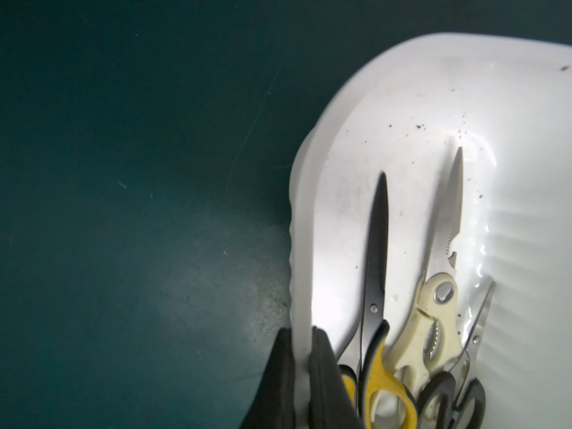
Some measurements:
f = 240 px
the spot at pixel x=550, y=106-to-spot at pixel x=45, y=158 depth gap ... 44 mm
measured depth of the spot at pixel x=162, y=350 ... 173 mm
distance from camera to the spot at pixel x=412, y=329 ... 164 mm
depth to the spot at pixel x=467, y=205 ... 158 mm
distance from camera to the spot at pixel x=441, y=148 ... 148 mm
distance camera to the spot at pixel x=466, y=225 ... 161 mm
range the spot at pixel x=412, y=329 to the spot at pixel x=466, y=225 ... 78 mm
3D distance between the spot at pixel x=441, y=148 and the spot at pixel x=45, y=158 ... 243 mm
